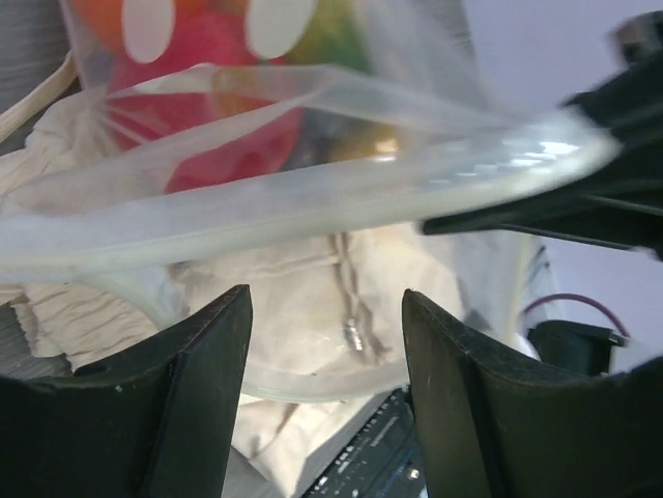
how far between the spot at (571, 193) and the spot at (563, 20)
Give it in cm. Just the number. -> 55.7
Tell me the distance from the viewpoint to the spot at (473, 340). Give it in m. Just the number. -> 0.095
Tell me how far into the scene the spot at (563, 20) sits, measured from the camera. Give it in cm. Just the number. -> 51.0
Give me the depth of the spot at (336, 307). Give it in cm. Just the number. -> 29.4
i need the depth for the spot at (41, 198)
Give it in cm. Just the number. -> 16.8
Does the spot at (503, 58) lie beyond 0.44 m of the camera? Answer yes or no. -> yes
